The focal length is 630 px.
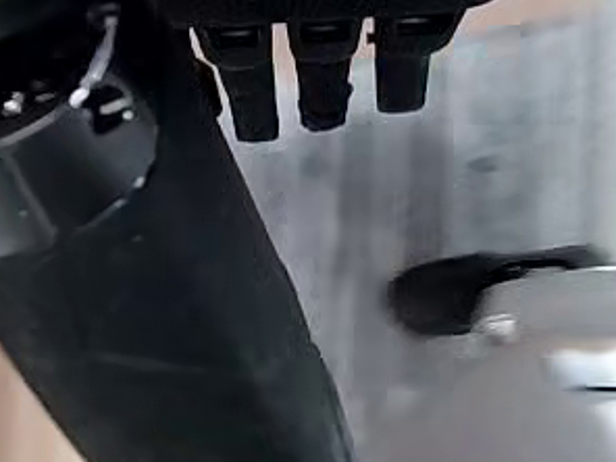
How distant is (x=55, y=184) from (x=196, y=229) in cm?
1.6

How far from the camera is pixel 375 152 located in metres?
0.633

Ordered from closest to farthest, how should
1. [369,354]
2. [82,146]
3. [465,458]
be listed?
[82,146] → [465,458] → [369,354]

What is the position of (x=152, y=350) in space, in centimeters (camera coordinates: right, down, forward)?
(-1.7, 1.3, 7.0)

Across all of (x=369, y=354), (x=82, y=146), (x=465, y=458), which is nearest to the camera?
(x=82, y=146)

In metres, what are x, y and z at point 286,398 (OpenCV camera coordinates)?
(-0.003, 0.021, 0.083)

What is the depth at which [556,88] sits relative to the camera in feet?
1.953

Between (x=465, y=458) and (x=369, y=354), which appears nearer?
(x=465, y=458)

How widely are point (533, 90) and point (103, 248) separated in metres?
0.599

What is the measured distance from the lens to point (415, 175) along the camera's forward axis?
626 millimetres

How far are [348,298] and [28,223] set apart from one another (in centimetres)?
59.3

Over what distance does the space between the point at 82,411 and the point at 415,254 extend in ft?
1.872

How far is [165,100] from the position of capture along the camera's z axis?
6.6 centimetres

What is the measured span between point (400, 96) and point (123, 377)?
4.00 inches

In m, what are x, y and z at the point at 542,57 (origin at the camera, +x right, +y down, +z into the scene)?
(0.216, -0.163, 0.596)

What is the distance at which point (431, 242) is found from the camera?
0.626 meters

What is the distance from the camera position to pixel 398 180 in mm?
630

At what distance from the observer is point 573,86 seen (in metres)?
0.591

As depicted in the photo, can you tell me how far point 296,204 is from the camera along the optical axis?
653 mm

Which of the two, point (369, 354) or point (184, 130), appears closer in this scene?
point (184, 130)

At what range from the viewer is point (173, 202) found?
2.59 inches

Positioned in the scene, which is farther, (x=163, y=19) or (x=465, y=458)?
(x=465, y=458)
